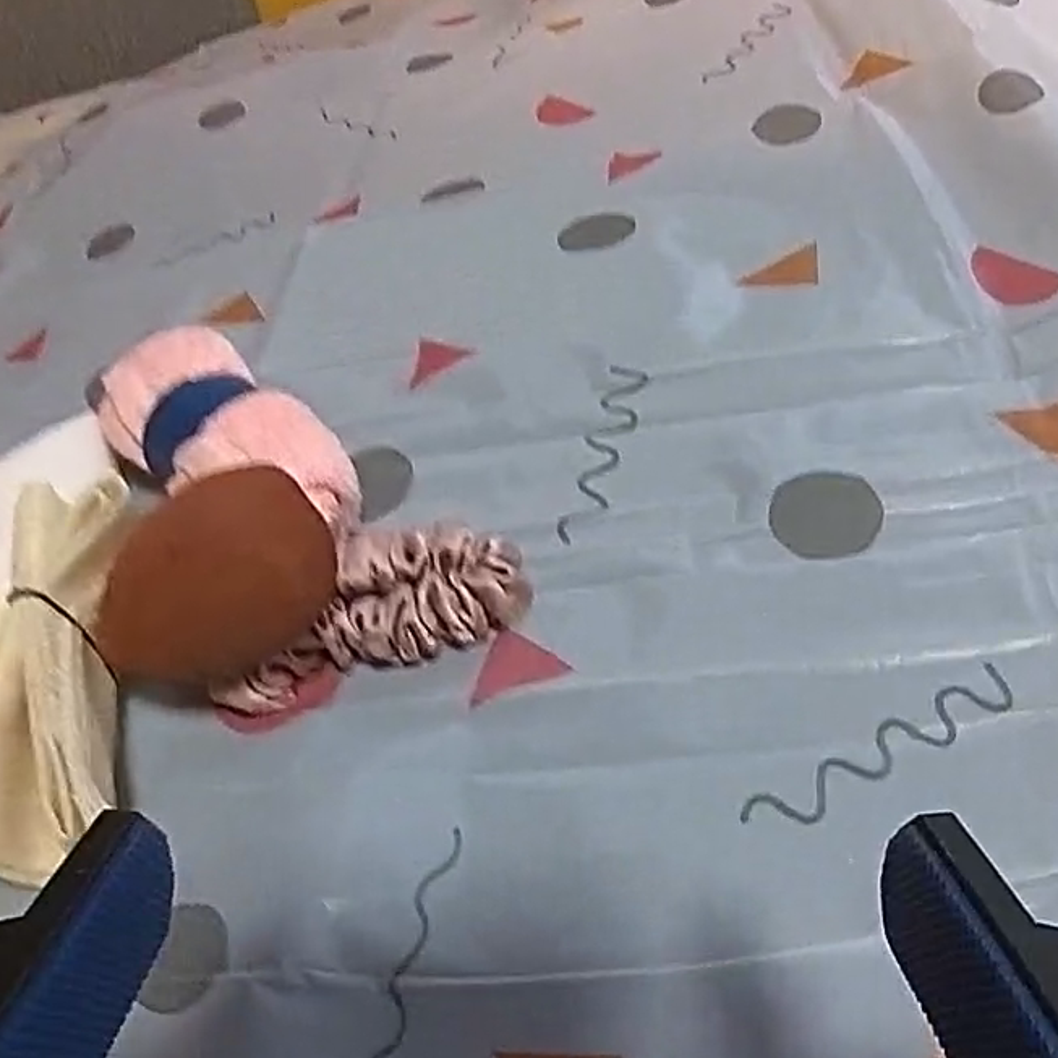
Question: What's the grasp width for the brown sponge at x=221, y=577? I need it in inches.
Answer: 1.8 in.

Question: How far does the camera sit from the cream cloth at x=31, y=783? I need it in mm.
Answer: 213 mm.

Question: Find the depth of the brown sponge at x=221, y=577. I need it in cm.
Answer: 22.6 cm.

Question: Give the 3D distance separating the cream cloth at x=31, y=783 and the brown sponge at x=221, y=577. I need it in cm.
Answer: 6.9 cm.

